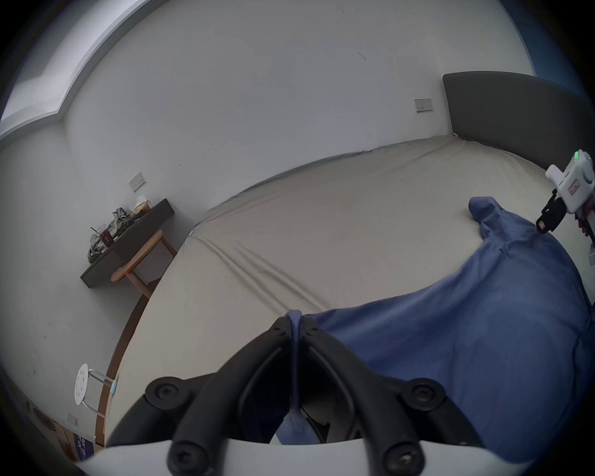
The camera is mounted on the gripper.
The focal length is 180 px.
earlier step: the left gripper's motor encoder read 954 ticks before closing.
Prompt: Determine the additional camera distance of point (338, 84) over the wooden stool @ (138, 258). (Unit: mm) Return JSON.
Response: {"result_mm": 152}

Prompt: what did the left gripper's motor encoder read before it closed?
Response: it read 954 ticks before closing.

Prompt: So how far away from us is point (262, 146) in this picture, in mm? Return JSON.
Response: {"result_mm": 1025}

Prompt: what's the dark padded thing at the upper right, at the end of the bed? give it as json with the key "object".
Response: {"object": "headboard"}

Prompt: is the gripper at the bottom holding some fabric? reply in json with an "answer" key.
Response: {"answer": "yes"}

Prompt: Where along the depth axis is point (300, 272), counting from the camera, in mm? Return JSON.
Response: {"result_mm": 402}

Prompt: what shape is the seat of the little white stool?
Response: the seat of the white stool is round.

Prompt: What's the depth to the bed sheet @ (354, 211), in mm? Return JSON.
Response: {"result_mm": 526}

